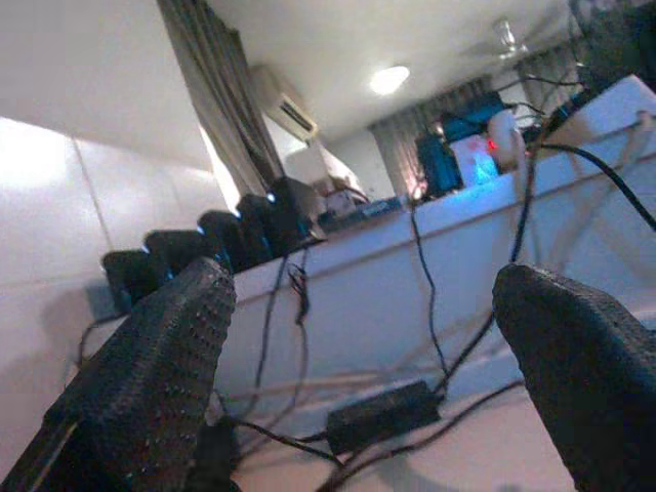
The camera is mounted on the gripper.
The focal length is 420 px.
> So how far away from us is pixel (493, 98) in this picture in inches? No need to be exact. Number only.
21
> Camera-to-pixel (72, 190) range in inches? No need to be exact. Number only.
29
> depth from camera for pixel (264, 401)
I need it in inches. No need to be exact. Number only.
22
> what is the distance from camera to pixel (122, 171) minus the distance to pixel (578, 350)
I need it in inches. No need to be exact. Number only.
32
> What is the depth value of pixel (556, 199) in inches? No need to be exact. Number only.
18
> Judging from the image, how far is pixel (493, 98) from pixel (556, 199) in inches? No need to be exact. Number only.
6
> I'd like the distance from the camera to pixel (179, 305). I need it in inches. No need to be exact. Number only.
3
> From pixel (264, 401), how far is pixel (122, 171) in inches? No need to be exact. Number only.
24
